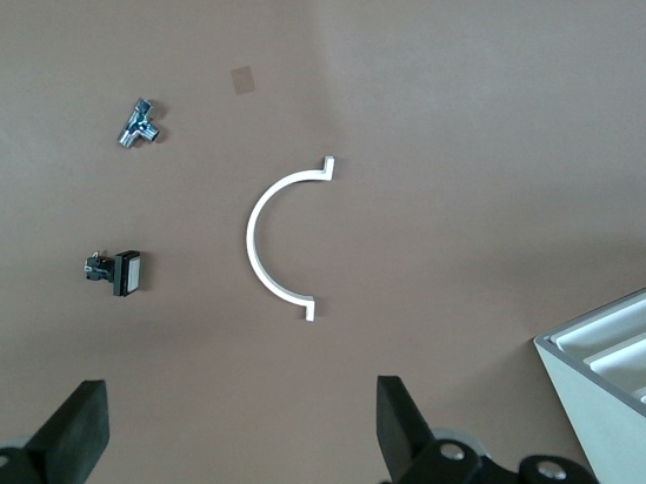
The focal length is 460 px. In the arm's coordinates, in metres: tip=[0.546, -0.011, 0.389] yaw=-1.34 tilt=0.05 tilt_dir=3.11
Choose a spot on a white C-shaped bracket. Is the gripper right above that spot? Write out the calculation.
White C-shaped bracket: pixel (323, 174)
Where the gripper would land: (269, 222)
Error right in the picture ≈ 0.064 m
Error up in the picture ≈ 0.058 m
Picture right, in the arm's axes = (cos(yaw), sin(yaw)) = (cos(-1.34), sin(-1.34)) = (0.229, -0.973)
Picture up, in the arm's axes = (-sin(yaw), cos(yaw)) = (0.973, 0.229)
Move = error right * picture right + error up * picture up = 0.064 * (0.229, -0.973) + 0.058 * (0.973, 0.229) = (0.071, -0.049) m
Target = tip + move = (0.546, -0.011) + (0.071, -0.049) = (0.617, -0.060) m
Length of the move = sqrt(0.071^2 + (-0.049)^2) = 0.086 m
Lined up (within 0.02 m)? 0.086 >= 0.02, so no
